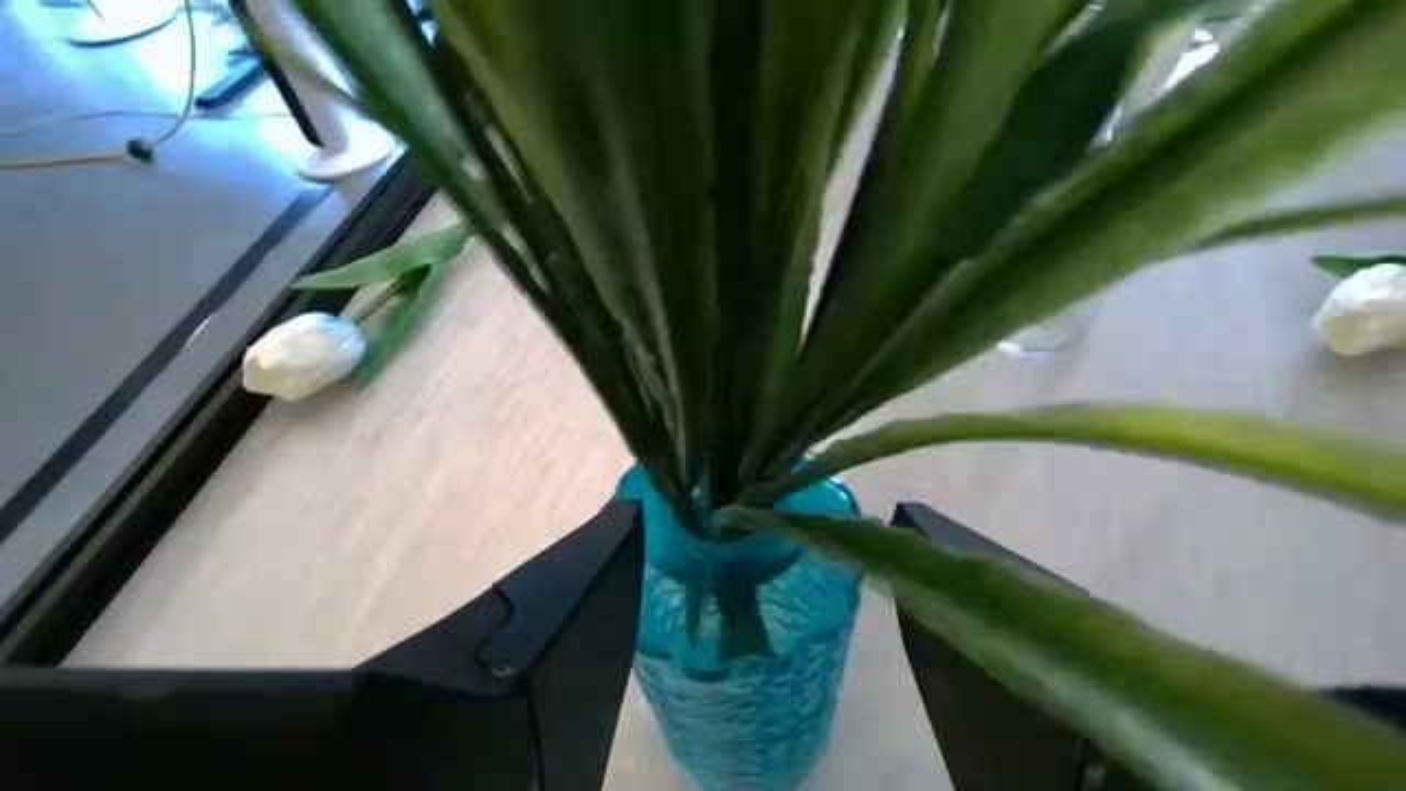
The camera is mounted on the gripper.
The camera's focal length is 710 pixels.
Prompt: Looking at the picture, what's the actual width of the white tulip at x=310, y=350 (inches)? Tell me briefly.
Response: Around 1.2 inches, I'd say.

